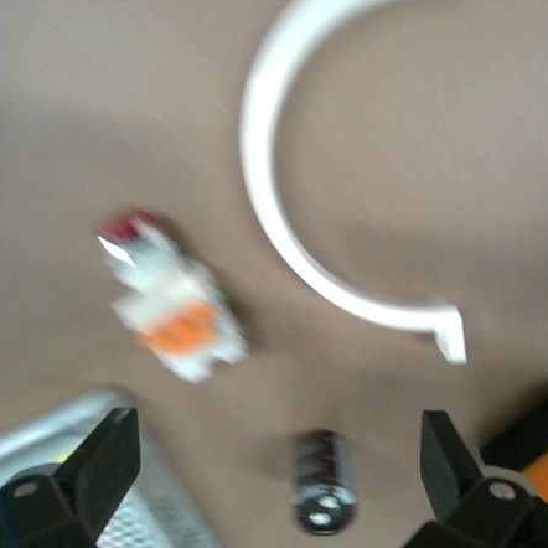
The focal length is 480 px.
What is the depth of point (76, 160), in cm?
22.8
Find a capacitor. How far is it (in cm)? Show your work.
Pixel: (326, 495)
Edge pixels: (298, 482), (352, 482)
Span in pixels = 352 - 298 = 54 px
True span ~ 2.6 cm
Distance = focal length * true span / span in pixels = 480 * 2.6 / 54 = 23.1 cm
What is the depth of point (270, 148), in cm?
22.4
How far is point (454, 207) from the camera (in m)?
0.234
